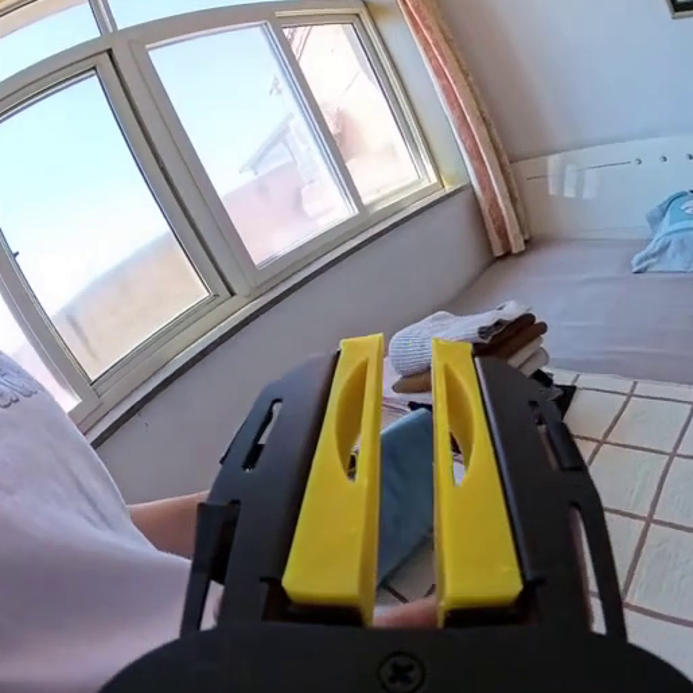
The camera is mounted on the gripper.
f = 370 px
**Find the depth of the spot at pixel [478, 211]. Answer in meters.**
2.658 m

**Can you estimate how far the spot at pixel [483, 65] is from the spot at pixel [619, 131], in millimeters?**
1095 mm

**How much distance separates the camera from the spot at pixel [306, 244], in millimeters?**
2156 mm

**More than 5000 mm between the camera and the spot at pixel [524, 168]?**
no

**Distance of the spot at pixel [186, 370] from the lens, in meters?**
1.585 m

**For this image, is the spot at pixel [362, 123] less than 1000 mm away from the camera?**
no

